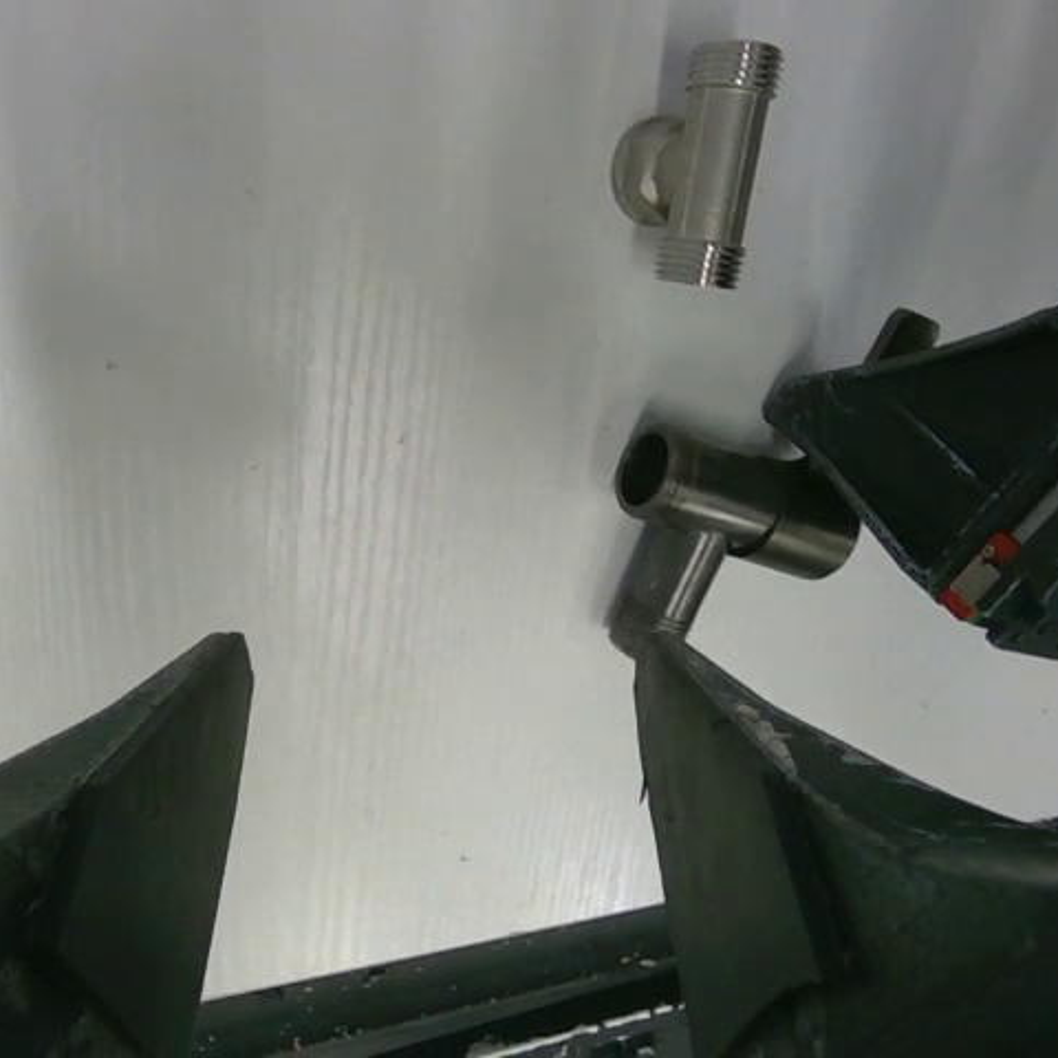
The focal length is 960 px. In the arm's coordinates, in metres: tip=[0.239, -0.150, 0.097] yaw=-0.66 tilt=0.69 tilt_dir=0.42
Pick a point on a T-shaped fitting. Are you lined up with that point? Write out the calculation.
T-shaped fitting: pixel (682, 155)
Going straight down, the gripper lands at: (308, 510)
Error right in the image ≈ 0.084 m
Error up in the image ≈ 0.081 m
Image right, in the arm's axes = (cos(yaw), sin(yaw)) = (cos(-0.66), sin(-0.66)) = (0.790, -0.613)
Image up, in the arm's axes = (-sin(yaw), cos(yaw)) = (0.613, 0.790)
Move = error right · image right + error up · image up = 0.084 · (0.790, -0.613) + 0.081 · (0.613, 0.790) = (0.116, 0.012) m
Goal = tip + move = (0.239, -0.150) + (0.116, 0.012) = (0.355, -0.138) m
Distance to move = √(0.116² + 0.012²) = 0.117 m
Lined up (within 0.02 m)? 0.117 ≥ 0.02, so no
